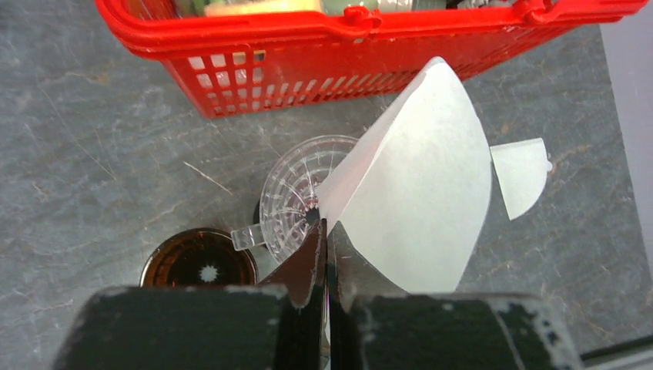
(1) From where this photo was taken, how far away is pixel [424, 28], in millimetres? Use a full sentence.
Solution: The distance from the camera to pixel [424, 28] is 237 millimetres.
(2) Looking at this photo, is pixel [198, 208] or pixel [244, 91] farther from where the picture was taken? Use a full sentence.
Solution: Ranking pixel [198, 208] and pixel [244, 91] by depth, the farther comes out as pixel [198, 208].
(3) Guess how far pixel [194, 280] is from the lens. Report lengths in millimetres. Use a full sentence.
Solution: The camera depth at pixel [194, 280] is 381 millimetres.
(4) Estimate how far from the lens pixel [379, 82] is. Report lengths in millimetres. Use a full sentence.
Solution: The estimated depth of pixel [379, 82] from the camera is 400 millimetres.
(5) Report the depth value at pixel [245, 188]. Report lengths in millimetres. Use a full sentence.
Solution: The distance between the lens and pixel [245, 188] is 414 millimetres.
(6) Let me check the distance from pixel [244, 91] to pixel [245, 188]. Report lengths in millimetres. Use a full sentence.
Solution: A string stretched from pixel [244, 91] to pixel [245, 188] would measure 129 millimetres.
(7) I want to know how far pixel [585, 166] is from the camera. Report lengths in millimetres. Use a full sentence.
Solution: Relative to the camera, pixel [585, 166] sits at a depth of 578 millimetres.
